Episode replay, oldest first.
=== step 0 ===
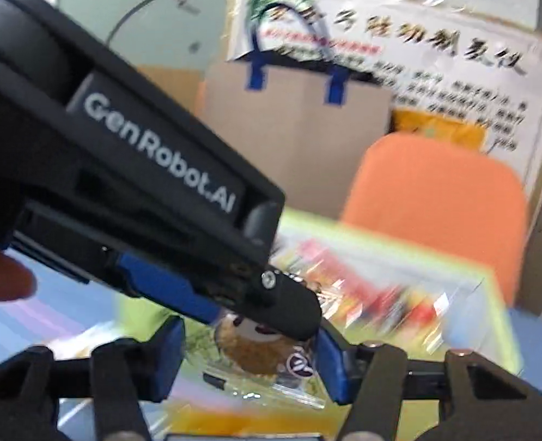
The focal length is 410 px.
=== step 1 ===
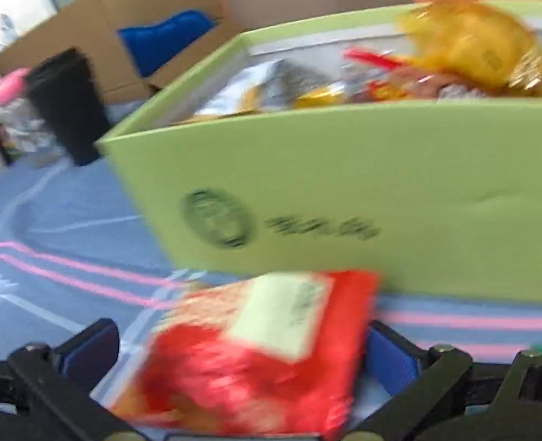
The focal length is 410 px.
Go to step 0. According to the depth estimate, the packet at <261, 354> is 143 millimetres from the camera.
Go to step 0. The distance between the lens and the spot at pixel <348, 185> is 875 millimetres.
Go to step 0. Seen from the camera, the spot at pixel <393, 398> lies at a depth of 71 millimetres.
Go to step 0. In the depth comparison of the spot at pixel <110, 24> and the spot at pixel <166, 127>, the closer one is the spot at pixel <166, 127>.
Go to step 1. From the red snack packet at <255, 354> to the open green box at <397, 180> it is 79 millimetres.
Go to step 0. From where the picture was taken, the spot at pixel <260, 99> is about 878 millimetres away.
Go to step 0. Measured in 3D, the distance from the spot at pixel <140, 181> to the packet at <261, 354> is 97 millimetres.
